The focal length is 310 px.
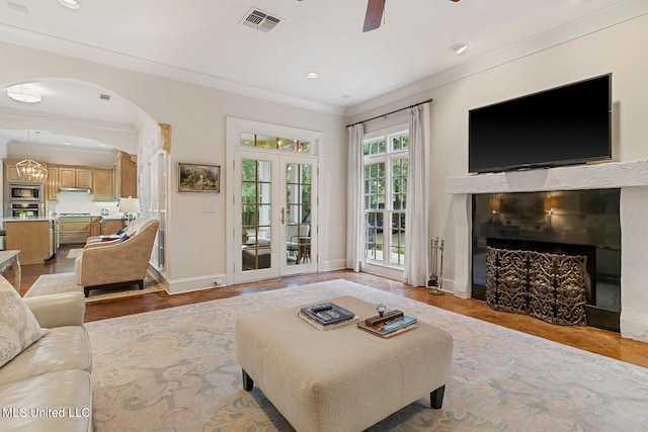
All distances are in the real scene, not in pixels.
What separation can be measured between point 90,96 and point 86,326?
13.1 ft

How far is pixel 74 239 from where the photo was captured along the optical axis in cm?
927

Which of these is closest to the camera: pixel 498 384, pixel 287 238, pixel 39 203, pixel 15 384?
pixel 15 384

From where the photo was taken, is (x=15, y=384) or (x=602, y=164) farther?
(x=602, y=164)

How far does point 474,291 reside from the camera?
4.04 meters

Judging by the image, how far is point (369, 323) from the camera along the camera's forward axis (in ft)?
6.13

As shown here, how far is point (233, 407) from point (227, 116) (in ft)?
13.1

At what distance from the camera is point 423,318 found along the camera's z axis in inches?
131

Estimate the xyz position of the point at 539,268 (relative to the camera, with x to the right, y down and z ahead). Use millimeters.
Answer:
(2326, 569, 3340)

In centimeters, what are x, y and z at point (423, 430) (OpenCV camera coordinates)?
(53, 114, 163)

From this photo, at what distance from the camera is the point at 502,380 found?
82.7 inches

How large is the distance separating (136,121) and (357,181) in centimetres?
482

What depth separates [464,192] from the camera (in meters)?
3.99

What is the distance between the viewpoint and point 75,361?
1.47 meters

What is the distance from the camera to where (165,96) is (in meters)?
4.22

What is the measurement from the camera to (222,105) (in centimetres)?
465

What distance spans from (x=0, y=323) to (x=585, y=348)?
394 centimetres

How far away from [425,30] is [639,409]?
11.6 feet

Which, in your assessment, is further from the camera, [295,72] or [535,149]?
[295,72]

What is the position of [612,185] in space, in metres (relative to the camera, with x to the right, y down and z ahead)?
(2.64, -0.28, 2.83)

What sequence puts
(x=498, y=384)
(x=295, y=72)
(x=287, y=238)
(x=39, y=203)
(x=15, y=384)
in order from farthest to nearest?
(x=39, y=203) > (x=287, y=238) > (x=295, y=72) > (x=498, y=384) > (x=15, y=384)

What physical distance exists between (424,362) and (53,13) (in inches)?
173
